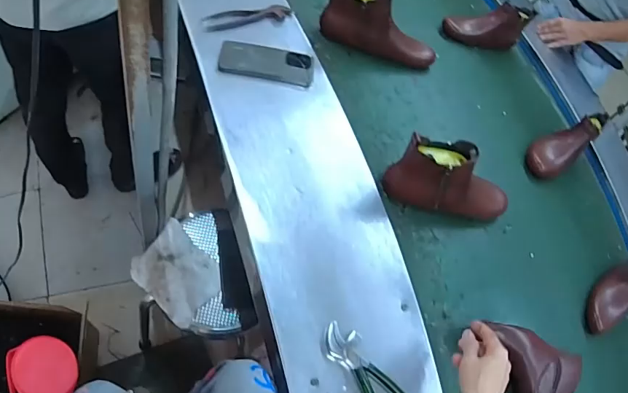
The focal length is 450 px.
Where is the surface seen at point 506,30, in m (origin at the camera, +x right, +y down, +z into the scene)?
(0.535, -0.452, 1.065)

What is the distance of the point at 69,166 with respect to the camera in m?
1.224

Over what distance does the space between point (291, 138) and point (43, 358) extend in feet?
2.094

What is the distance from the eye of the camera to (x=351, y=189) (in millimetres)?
718

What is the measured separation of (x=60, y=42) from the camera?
878 mm

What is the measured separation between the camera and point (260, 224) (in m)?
0.648

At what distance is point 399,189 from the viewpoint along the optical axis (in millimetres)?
764

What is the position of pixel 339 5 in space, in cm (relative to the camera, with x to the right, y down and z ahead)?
(7.0, -38.3, 84.4)

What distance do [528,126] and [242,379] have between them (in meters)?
0.878

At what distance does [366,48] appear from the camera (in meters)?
0.920

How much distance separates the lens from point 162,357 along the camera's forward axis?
1196 mm

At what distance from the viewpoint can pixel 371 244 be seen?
2.246 ft

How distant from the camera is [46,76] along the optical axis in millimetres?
952

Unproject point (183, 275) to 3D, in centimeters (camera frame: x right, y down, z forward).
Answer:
(-25.7, 15.6, 84.9)
